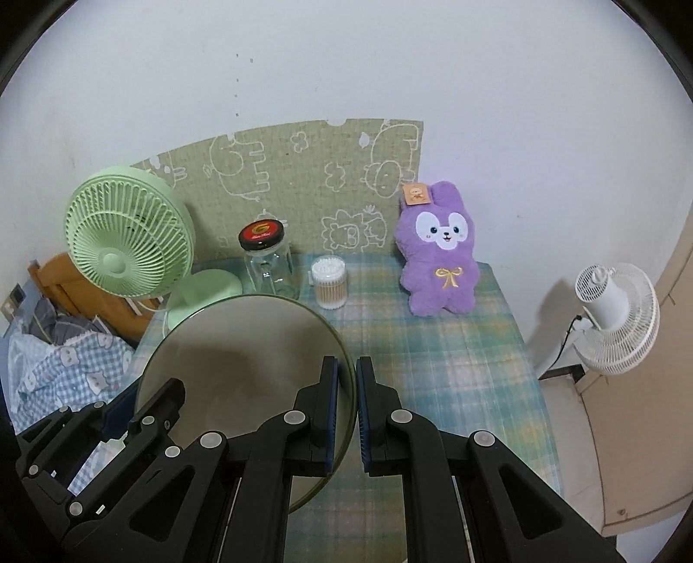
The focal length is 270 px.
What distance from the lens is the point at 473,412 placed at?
11.88 inches

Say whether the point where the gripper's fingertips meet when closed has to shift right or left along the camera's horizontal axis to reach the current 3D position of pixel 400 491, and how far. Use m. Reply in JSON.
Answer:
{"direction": "right", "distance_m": 0.063}

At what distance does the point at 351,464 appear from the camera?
0.888 feet

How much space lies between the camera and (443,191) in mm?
398

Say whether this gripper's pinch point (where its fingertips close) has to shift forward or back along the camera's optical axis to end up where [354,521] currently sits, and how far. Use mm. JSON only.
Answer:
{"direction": "forward", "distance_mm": 90}

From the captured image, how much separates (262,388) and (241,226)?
0.423 m

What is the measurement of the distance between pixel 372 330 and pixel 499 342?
21.0 cm

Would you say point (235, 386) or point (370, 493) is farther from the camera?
point (370, 493)

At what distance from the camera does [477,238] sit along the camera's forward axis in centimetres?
48.8

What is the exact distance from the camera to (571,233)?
449mm

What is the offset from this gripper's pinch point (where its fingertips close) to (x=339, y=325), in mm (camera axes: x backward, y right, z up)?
(-291, -9, -9)

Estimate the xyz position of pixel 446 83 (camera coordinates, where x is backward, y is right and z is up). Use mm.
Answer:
(-290, 156, 327)

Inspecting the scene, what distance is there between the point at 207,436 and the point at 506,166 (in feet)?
1.750

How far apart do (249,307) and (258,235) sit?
0.823 feet

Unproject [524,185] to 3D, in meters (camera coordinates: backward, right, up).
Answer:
(-0.394, 0.344, 0.214)

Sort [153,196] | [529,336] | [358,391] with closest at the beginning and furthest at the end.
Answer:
[358,391] → [153,196] → [529,336]

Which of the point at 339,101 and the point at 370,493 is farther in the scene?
the point at 339,101

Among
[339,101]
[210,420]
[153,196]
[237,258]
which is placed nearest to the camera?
[210,420]

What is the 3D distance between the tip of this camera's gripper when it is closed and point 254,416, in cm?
6.9

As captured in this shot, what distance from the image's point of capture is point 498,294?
448 millimetres

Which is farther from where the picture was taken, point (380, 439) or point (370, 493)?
point (370, 493)

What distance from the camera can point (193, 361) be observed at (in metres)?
0.141

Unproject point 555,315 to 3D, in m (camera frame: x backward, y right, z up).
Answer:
(-0.650, 0.666, -0.059)

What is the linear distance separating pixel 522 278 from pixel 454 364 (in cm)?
37.3

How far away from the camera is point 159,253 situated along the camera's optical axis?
10.27 inches

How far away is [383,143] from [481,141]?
171 mm

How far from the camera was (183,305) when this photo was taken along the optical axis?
0.441 metres
